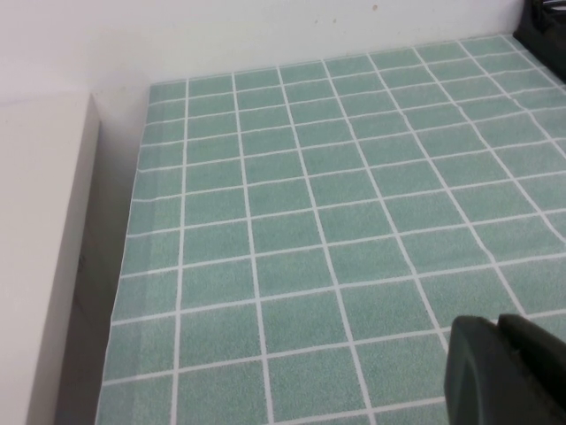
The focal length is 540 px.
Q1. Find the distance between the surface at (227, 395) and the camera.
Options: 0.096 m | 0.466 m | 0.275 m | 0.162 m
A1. 0.275 m

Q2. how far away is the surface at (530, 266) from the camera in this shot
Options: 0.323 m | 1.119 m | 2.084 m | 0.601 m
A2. 0.323 m

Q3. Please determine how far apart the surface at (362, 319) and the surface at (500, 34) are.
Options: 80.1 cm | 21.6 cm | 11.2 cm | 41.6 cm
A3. 41.6 cm

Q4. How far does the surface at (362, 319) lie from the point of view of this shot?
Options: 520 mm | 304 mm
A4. 304 mm

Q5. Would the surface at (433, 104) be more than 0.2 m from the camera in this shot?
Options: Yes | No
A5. Yes

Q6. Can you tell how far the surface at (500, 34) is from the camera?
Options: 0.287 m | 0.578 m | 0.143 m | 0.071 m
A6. 0.578 m

